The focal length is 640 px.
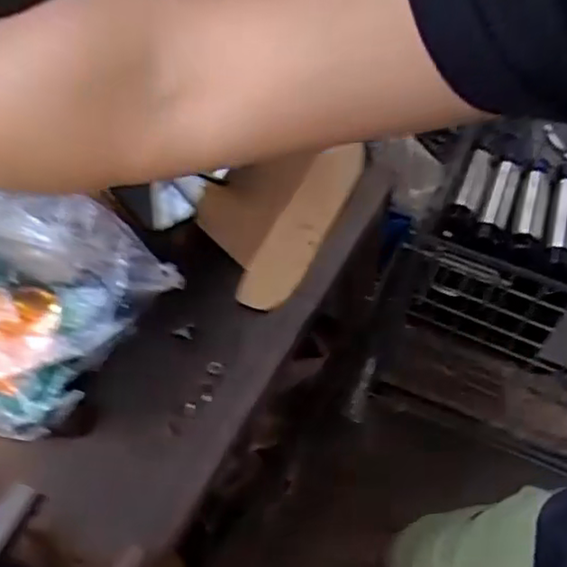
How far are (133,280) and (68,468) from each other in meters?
0.248

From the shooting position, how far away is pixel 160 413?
80.2 centimetres

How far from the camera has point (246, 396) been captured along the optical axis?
2.750 feet

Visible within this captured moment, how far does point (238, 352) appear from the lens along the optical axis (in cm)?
87.9

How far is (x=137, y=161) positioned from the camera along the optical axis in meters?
0.336

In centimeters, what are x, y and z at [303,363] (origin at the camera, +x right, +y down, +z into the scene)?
(4.2, 18.5, 139.8)

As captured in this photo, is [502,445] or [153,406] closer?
[153,406]

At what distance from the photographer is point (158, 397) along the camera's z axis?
0.822 metres

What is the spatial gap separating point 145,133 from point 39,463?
1.929 ft

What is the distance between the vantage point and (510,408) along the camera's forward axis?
1.325 meters

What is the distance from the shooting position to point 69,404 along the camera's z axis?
29.83 inches

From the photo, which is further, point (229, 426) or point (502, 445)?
point (502, 445)

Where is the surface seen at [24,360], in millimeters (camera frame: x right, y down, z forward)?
(-309, 96, 759)

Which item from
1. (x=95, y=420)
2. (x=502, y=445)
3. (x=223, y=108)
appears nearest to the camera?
(x=223, y=108)

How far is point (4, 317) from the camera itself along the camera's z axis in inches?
31.03

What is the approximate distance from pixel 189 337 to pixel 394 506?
0.732 m

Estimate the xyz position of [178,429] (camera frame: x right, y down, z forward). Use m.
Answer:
(-0.137, 0.192, 0.806)

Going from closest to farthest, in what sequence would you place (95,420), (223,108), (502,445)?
(223,108) < (95,420) < (502,445)

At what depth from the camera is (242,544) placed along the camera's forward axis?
133.0 centimetres

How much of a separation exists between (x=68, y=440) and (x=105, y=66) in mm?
578

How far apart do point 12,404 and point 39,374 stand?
0.171ft

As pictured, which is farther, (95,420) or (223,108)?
(95,420)

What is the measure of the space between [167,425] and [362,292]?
1.118 meters
